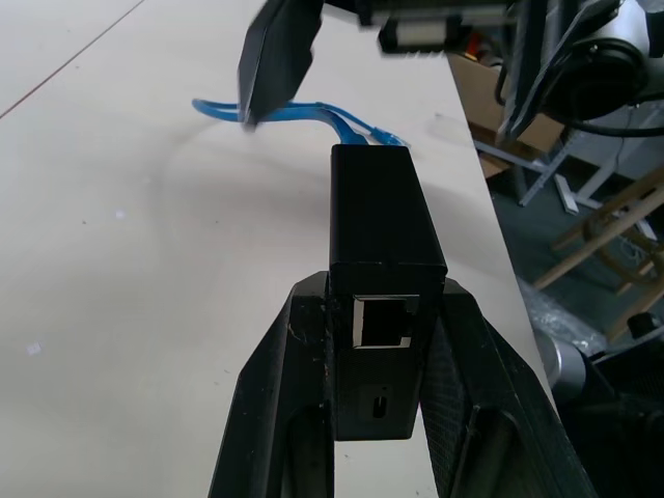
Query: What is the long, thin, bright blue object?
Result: A blue cable
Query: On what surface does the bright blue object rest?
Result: A white tabletop
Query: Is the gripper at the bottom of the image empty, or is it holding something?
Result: The gripper is holding a black box between its fingers.
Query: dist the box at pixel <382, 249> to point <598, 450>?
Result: 37.1 cm.
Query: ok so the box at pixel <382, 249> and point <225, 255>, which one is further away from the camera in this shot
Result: Point <225, 255>.
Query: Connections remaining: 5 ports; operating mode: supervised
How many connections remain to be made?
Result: There are 5 ports remaining to be connected.
